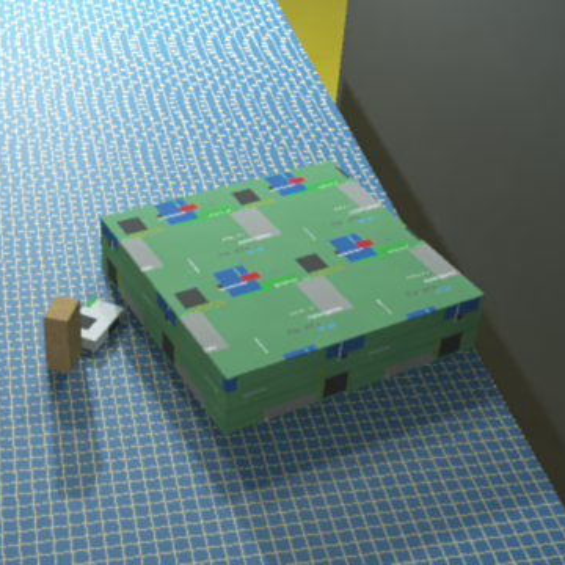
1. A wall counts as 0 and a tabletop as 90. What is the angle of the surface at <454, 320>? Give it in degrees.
0
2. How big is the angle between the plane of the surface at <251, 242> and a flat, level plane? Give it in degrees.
0
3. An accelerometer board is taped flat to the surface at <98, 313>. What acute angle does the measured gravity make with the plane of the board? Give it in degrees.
90
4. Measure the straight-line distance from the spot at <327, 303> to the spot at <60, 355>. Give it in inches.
8.9
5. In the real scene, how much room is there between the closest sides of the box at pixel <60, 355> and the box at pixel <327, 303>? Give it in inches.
2.4
